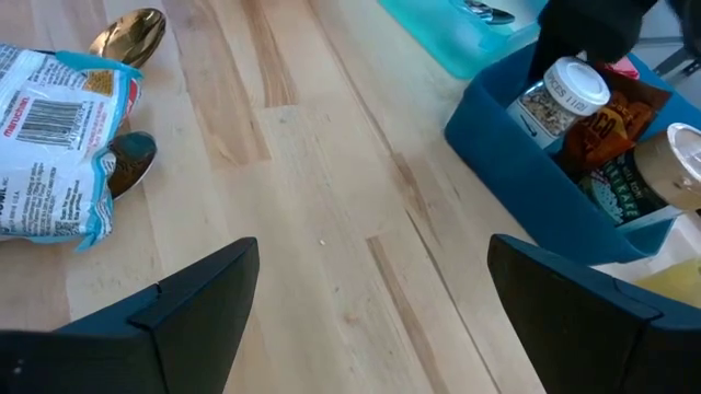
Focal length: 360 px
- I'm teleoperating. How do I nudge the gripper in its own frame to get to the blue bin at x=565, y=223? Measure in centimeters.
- right by 15.9 cm, down by 6.4 cm, forward by 15.8 cm
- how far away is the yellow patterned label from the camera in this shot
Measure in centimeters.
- 21.6 cm
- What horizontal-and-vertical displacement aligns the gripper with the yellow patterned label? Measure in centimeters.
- left by 16.3 cm, up by 4.7 cm
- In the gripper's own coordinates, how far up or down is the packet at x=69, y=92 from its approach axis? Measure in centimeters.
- up by 4.0 cm
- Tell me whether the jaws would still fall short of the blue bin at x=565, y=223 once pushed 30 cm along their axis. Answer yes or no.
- no
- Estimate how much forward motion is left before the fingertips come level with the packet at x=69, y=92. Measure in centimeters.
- 10.6 cm
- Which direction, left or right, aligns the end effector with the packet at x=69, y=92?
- left
